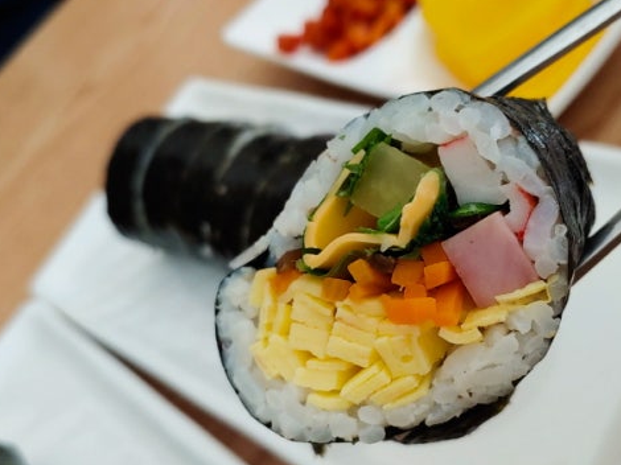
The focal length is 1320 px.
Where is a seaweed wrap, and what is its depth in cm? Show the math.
Location: (410, 274)
Edge pixels: (259, 419), (563, 128)
Size in the image = √((563 - 259)² + (419 - 128)²) = 421 px
Physical size ≈ 5.4 cm
Depth = focal length × physical size / size in the image = 1320 × 5.4 / 421 = 16.9 cm
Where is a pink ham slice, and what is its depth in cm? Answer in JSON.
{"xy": [489, 260], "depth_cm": 16.4}
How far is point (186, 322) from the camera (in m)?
0.249
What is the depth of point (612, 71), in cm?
24.9
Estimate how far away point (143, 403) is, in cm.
23.8
